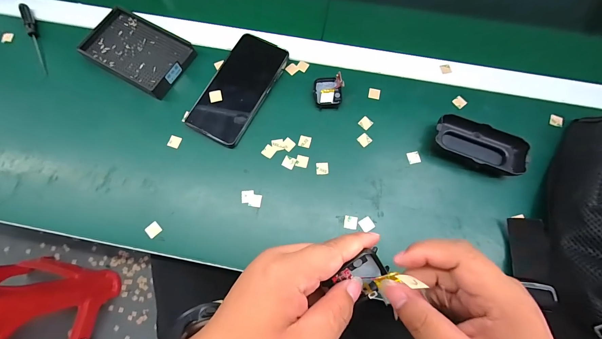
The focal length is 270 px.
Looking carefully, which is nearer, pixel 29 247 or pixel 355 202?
pixel 355 202

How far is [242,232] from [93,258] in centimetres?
101.2

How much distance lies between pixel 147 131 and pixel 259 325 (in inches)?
12.30

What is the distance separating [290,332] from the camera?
6.22 inches

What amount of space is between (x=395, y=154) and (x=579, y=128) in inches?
9.24

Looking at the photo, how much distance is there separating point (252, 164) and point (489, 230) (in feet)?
1.010

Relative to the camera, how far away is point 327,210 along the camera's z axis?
0.337 meters

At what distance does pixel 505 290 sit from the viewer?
15.8 cm

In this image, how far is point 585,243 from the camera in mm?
274

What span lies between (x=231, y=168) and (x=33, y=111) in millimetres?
290

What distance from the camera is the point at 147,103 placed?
0.377 m

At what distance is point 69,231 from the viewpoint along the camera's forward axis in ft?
1.108

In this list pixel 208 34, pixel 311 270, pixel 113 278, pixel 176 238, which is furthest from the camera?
pixel 113 278

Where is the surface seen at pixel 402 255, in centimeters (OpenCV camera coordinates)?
(7.1, 6.1, 18.9)

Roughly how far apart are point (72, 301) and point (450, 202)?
106.7cm

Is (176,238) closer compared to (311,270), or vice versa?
(311,270)

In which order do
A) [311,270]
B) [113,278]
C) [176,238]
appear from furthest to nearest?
[113,278]
[176,238]
[311,270]

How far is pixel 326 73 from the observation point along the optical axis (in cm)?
39.2

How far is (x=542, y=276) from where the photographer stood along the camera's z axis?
0.299 meters

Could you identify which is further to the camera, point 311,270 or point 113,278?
point 113,278

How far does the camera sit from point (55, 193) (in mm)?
345

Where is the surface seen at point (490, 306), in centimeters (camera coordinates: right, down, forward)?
(11.2, 8.0, 15.8)

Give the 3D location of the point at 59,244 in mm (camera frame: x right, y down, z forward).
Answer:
(-917, 284, 1015)
